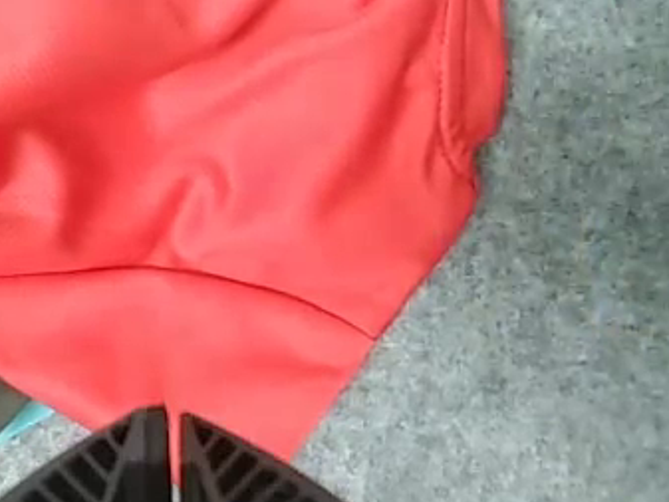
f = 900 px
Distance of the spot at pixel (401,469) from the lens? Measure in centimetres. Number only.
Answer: 24.2
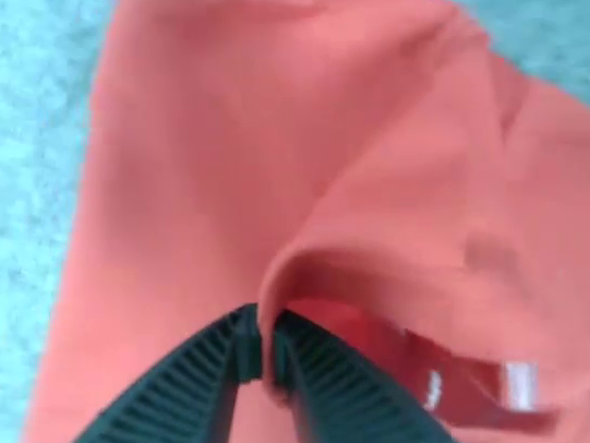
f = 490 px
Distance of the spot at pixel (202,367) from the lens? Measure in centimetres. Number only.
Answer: 10.3
